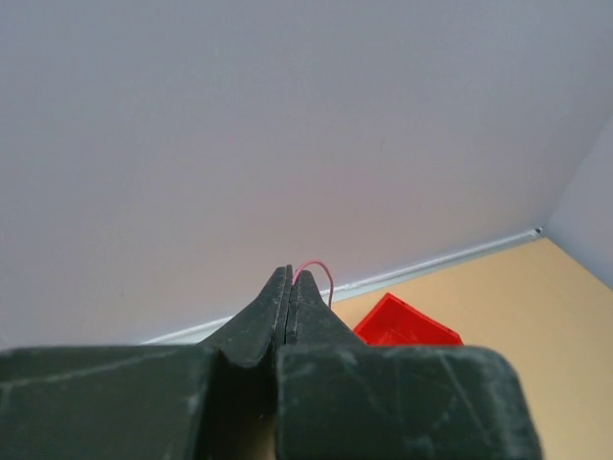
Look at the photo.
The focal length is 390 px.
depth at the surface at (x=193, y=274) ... 636 millimeters
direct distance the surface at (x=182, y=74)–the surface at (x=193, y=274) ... 325 millimeters
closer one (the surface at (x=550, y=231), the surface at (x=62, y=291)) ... the surface at (x=62, y=291)
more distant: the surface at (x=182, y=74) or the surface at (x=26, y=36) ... the surface at (x=182, y=74)
